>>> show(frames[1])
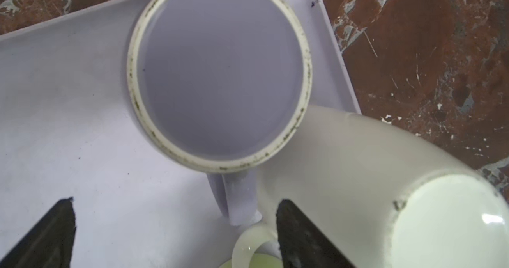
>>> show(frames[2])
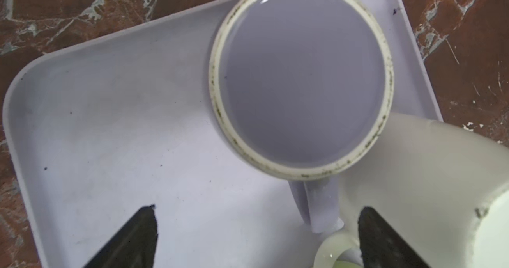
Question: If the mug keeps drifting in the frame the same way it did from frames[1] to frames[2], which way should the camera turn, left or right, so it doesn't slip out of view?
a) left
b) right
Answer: b) right

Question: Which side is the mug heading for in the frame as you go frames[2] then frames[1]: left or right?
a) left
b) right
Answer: a) left

